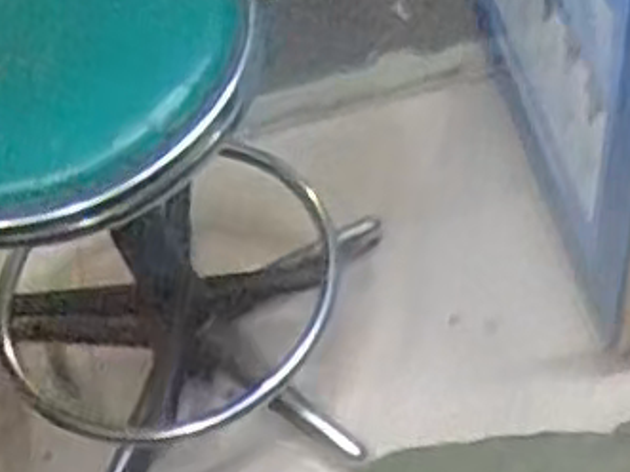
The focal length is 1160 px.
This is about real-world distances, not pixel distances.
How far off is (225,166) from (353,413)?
0.338 metres

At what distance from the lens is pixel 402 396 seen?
1285mm

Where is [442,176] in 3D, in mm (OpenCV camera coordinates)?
(168, -79, 1520)

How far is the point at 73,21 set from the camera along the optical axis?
0.856m

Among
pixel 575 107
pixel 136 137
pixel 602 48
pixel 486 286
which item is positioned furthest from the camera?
pixel 486 286

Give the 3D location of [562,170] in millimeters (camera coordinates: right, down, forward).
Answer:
(262, -69, 1212)

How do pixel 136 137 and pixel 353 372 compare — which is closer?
pixel 136 137

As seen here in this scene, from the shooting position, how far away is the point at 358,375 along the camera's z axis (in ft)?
4.229

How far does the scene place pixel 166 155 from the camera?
0.819m

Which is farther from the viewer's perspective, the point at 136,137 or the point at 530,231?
the point at 530,231

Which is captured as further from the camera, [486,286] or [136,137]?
[486,286]

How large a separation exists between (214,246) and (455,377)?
0.401m

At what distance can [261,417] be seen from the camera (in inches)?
48.90

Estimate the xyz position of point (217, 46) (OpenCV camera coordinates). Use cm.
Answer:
(-7.0, -13.7, 83.6)

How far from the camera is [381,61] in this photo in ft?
5.268

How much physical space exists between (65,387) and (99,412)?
0.055 meters

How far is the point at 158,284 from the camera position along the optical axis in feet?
4.014

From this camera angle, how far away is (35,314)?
1306mm

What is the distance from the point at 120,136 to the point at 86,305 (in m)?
0.533

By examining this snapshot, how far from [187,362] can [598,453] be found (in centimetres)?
76.0

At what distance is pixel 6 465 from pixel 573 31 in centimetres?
80.0

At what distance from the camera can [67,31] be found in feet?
2.796

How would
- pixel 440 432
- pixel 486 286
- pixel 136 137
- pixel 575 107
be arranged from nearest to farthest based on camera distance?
pixel 136 137 → pixel 575 107 → pixel 440 432 → pixel 486 286
